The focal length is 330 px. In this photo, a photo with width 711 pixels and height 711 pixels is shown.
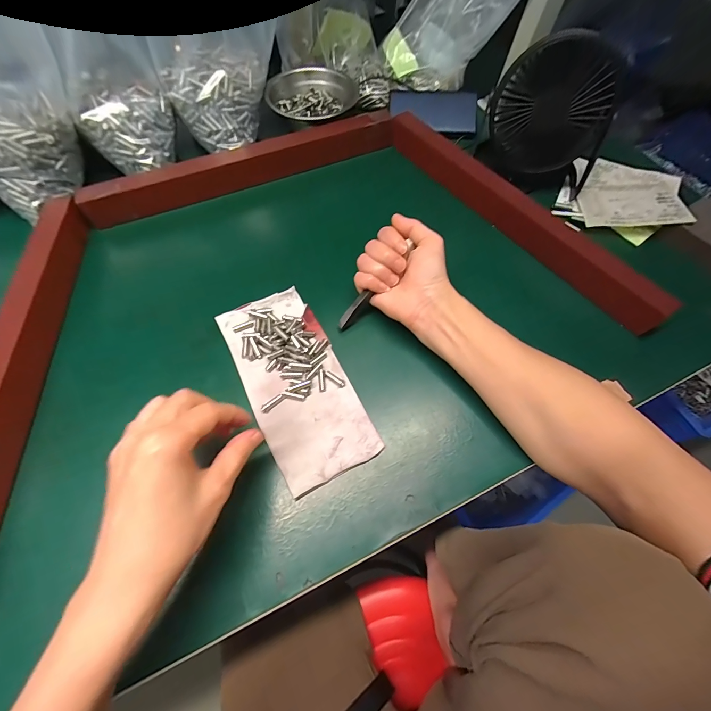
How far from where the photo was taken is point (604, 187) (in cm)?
43.0

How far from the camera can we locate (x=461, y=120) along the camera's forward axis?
1.511ft

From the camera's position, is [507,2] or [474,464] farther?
[507,2]

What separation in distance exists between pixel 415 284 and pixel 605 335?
0.23m

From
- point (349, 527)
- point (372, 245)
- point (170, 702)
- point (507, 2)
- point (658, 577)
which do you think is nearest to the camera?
point (658, 577)

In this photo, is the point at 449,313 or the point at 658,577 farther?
the point at 449,313

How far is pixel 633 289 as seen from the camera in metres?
0.31

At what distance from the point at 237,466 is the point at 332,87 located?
512 millimetres

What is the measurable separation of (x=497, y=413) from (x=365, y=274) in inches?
6.85

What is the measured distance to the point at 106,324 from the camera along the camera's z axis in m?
0.47

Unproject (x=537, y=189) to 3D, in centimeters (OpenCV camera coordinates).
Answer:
(24.2, -22.1, 43.7)

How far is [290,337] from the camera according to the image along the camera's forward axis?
1.036 feet

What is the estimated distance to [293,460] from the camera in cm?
27.2

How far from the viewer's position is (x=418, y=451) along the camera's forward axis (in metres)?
0.28

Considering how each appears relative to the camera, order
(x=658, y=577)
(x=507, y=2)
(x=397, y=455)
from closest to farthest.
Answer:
(x=658, y=577)
(x=397, y=455)
(x=507, y=2)

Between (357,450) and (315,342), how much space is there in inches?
4.41

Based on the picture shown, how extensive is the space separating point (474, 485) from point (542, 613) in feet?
0.31

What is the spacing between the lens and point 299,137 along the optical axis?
44.2 cm

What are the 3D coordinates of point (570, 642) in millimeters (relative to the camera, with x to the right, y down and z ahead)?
(108, 144, 165)

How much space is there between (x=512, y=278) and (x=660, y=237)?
182 mm

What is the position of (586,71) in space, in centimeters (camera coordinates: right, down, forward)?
(23.6, -29.0, 33.6)

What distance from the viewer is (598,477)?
238 mm
